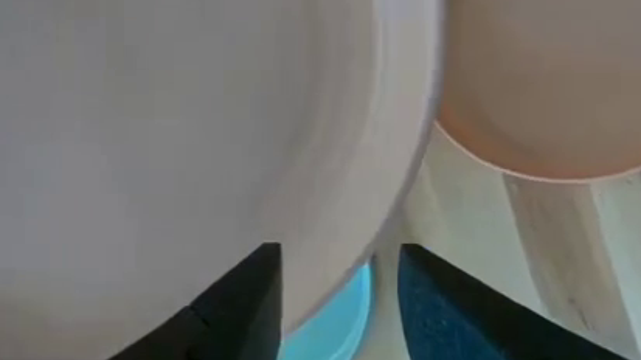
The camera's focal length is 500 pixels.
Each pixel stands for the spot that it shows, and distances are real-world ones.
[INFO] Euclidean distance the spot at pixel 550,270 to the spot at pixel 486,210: 5.1 centimetres
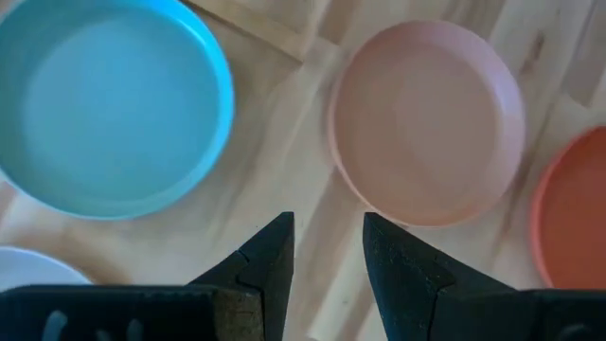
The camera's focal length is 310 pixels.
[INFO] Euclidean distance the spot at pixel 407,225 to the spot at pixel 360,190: 5.2 centimetres
